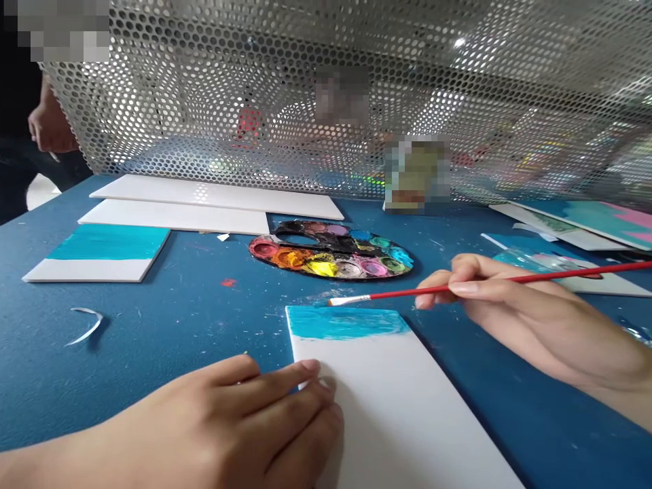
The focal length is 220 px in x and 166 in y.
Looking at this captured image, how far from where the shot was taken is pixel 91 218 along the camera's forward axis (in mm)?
211

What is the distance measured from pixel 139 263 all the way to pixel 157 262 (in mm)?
18

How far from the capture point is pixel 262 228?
0.990ft

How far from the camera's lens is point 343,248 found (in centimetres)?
31.4

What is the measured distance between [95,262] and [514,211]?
2.626 ft

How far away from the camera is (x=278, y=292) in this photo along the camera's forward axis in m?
0.21

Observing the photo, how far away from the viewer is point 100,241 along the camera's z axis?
0.19 metres

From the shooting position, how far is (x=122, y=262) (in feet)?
0.56

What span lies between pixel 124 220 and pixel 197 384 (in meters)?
0.27

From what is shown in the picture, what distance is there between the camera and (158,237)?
0.726 ft

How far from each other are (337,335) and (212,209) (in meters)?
0.28

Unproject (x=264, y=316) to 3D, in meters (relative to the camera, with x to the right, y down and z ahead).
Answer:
(-0.053, 0.084, 0.185)

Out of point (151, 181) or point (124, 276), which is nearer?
point (124, 276)

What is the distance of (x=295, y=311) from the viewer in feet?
0.64

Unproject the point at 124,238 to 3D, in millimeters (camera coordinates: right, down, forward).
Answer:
(-228, -10, 202)

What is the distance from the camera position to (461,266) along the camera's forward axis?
0.20 metres

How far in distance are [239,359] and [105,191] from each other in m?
0.38

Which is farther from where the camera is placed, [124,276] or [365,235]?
[365,235]

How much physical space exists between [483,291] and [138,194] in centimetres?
42.6

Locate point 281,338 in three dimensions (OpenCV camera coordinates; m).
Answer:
(-0.036, 0.101, 0.173)
